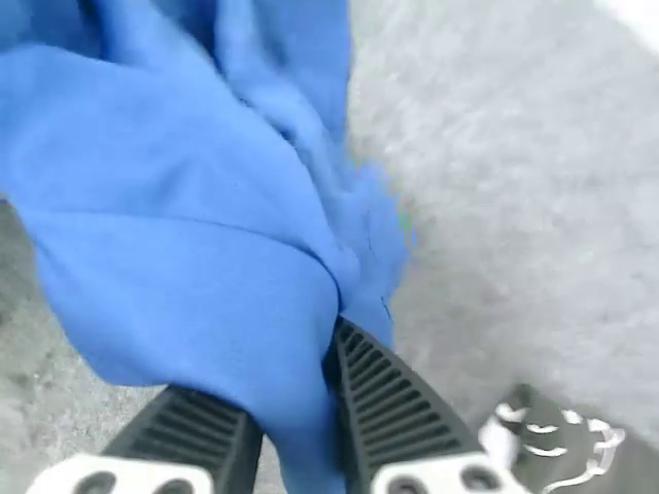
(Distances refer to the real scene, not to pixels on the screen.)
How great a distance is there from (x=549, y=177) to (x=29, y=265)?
12.07 inches

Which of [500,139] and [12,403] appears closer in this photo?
[12,403]

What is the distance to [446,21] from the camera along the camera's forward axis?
0.310 metres

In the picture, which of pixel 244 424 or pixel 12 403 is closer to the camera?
pixel 244 424

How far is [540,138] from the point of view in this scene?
0.316 meters

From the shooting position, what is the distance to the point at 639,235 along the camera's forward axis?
0.327m

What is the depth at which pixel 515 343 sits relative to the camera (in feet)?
0.931

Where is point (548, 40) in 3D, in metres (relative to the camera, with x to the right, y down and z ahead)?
(0.149, -0.148, 0.333)

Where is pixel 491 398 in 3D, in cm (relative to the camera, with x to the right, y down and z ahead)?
(8.9, 8.9, 27.3)

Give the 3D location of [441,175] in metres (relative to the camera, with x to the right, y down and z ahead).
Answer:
(0.063, -0.045, 0.290)

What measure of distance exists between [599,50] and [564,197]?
0.125m

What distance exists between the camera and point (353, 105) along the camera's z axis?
28.0cm

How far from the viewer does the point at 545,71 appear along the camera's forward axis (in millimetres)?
328

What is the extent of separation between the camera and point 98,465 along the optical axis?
73 mm

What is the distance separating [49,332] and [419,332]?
18.8cm

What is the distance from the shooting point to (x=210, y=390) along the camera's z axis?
9.5cm

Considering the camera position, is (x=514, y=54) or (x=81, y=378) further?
(x=514, y=54)

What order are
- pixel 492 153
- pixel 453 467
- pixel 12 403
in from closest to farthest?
pixel 453 467, pixel 12 403, pixel 492 153

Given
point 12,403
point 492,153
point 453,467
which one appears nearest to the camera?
point 453,467

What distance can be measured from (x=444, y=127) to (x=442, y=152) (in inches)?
0.69

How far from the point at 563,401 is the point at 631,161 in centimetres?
18.0

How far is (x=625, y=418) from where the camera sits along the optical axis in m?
0.298

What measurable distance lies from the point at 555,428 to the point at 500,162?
162 millimetres
